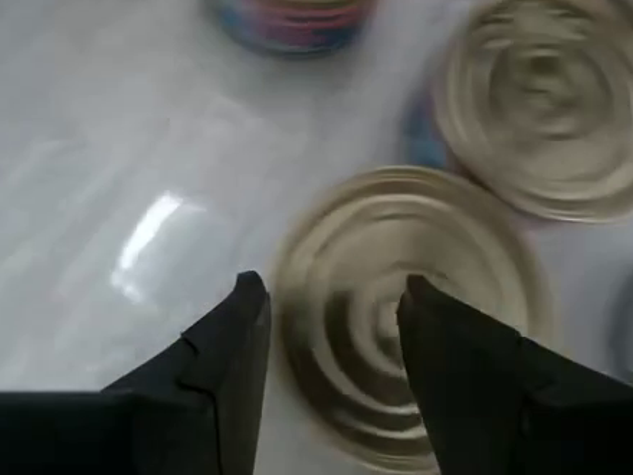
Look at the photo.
With the can at 292,2 as reference, pick right or left: where is the gold-lidded tuna tin at 404,222 in the image?
(A) left
(B) right
(B)
What's the vertical direction in the image for the gripper to retreat from the can at 292,2?
(A) down
(B) up
(A)
From what you can see on screen, is the gold-lidded tuna tin at 404,222 up or down from the can at 292,2?
(A) up
(B) down
(B)
